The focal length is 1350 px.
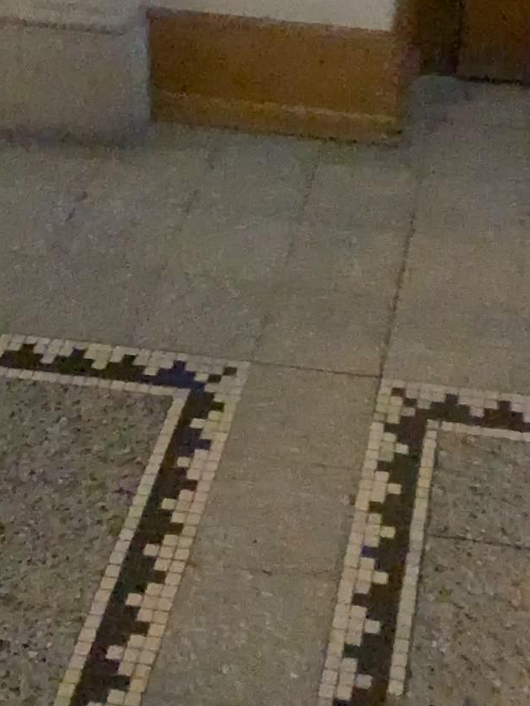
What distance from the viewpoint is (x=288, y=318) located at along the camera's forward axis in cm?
220

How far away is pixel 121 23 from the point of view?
2453mm

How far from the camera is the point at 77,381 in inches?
82.0

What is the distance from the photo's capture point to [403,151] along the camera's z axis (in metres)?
2.60

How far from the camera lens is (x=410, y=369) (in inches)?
82.7

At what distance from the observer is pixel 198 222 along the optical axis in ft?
7.94

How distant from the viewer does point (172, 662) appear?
66.8 inches

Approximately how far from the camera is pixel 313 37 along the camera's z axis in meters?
2.53

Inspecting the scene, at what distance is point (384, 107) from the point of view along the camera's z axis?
2.58m
